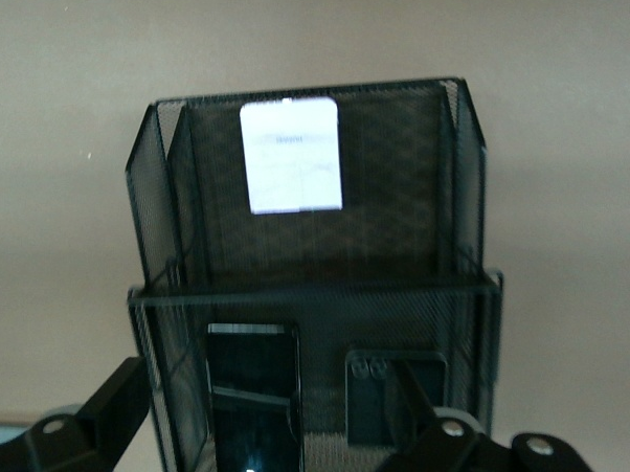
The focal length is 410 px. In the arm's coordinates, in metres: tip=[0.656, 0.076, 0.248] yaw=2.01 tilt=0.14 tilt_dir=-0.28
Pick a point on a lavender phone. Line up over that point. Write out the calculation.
Lavender phone: pixel (291, 157)
Spot straight below the gripper: (306, 228)
Gap right in the image ≈ -0.013 m
Gap up in the image ≈ 0.071 m
Image right, in the arm's axes = (cos(yaw), sin(yaw)) = (cos(2.01), sin(2.01)) = (-0.425, 0.905)
Image up, in the arm's axes = (-sin(yaw), cos(yaw)) = (-0.905, -0.425)
Move = gap right * image right + gap up * image up = -0.013 * (-0.425, 0.905) + 0.071 * (-0.905, -0.425) = (-0.059, -0.042) m
New position = tip + move = (0.656, 0.076) + (-0.059, -0.042) = (0.597, 0.034) m
Length of the move = sqrt((-0.059)^2 + (-0.042)^2) = 0.072 m
Lined up before moving (within 0.02 m)? 0.072 >= 0.02, so no
